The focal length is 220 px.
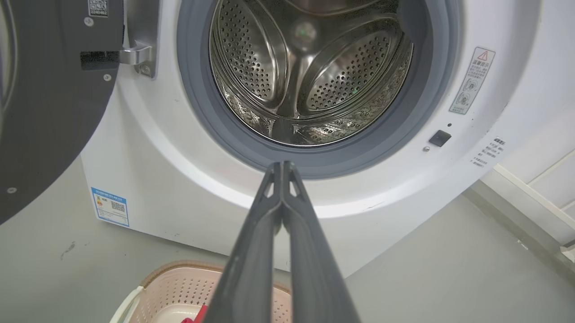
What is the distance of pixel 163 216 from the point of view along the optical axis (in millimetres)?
445

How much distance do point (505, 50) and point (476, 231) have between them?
1200 millimetres

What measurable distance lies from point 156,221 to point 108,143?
19.7cm

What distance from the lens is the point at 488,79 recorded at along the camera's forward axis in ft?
0.854

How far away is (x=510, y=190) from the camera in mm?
1540

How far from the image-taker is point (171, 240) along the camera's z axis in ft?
1.707

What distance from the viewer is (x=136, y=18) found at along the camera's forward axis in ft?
0.797

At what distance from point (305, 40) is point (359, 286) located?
705 millimetres

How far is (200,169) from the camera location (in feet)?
1.248

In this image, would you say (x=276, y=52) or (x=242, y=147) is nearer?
(x=242, y=147)

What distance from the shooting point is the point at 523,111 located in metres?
0.261

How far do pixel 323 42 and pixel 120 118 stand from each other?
50.5 centimetres

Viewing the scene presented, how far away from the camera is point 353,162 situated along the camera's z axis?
0.352m

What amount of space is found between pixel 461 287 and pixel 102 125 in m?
1.130

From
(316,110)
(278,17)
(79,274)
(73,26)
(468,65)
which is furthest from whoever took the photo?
(316,110)

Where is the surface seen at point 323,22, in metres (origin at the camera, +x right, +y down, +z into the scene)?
(0.095, -0.342, 0.562)

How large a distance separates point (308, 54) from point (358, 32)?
13.9cm

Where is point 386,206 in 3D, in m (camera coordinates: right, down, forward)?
(0.170, 0.086, 0.376)

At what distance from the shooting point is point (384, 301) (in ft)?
2.033

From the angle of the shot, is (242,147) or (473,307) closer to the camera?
(242,147)

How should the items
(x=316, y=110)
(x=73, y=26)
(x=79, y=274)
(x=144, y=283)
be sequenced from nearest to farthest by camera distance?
1. (x=73, y=26)
2. (x=144, y=283)
3. (x=79, y=274)
4. (x=316, y=110)

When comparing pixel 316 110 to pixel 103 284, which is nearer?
pixel 103 284

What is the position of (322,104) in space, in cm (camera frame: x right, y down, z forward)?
(11.4, -16.1, 69.8)
